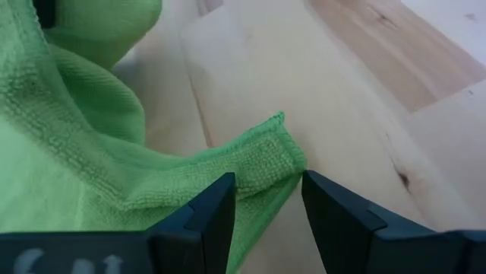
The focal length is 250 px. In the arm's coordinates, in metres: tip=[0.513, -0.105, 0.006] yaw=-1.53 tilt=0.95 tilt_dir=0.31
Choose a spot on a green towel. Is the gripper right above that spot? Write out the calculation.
Green towel: at (86, 182)
Going straight down, the gripper lands at: (268, 182)
Gap right in the image: about -0.075 m
Gap up in the image: about -0.001 m
Image right, in the arm's axes = (cos(yaw), sin(yaw)) = (cos(-1.53), sin(-1.53)) = (0.041, -0.999)
Image up, in the arm's axes = (-sin(yaw), cos(yaw)) = (0.999, 0.041)
Move = gap right * image right + gap up * image up = -0.075 * (0.041, -0.999) + (-0.001) * (0.999, 0.041) = (-0.004, 0.075) m
New position = tip + move = (0.513, -0.105) + (-0.004, 0.075) = (0.509, -0.030) m
Length of the move = sqrt((-0.004)^2 + 0.075^2) = 0.075 m
Lined up (within 0.02 m)? 0.075 >= 0.02, so no
